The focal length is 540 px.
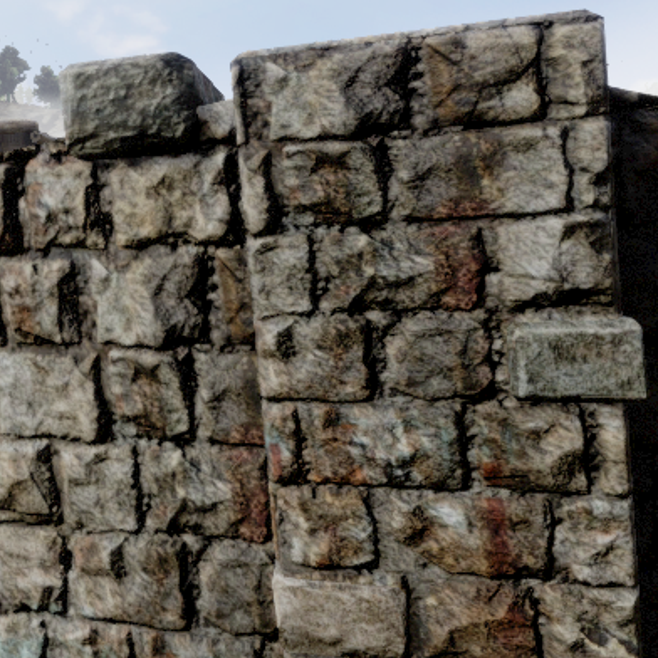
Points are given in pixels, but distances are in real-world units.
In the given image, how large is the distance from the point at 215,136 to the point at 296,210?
681mm

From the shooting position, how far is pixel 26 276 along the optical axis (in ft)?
8.26

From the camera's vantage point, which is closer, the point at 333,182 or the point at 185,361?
the point at 333,182

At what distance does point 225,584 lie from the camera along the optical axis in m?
2.74

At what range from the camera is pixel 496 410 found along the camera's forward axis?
6.87 ft

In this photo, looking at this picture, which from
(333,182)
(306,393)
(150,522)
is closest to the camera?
(333,182)

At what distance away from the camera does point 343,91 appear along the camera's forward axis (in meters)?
1.90

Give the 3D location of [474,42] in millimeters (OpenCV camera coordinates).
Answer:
(504, -1007, 1853)

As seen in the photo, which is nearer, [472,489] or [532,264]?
[532,264]

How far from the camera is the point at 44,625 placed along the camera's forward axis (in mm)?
2864

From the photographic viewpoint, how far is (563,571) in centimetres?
219

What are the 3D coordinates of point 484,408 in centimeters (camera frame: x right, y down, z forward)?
(55, 27, 209)

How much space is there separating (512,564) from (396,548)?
0.41 m

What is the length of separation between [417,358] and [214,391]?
102 cm

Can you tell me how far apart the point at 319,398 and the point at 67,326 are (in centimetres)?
136

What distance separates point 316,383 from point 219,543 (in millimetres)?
1124

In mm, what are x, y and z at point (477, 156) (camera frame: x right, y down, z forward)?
(518, -617, 1926)

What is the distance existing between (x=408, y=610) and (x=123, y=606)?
149cm

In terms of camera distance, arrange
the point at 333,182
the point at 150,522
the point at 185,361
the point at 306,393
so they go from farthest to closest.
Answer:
the point at 150,522
the point at 185,361
the point at 306,393
the point at 333,182

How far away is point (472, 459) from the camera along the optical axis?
6.99 feet

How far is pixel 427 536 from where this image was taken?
86.5 inches

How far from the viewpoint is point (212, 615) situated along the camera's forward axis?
278cm

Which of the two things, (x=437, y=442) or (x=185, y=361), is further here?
(x=185, y=361)
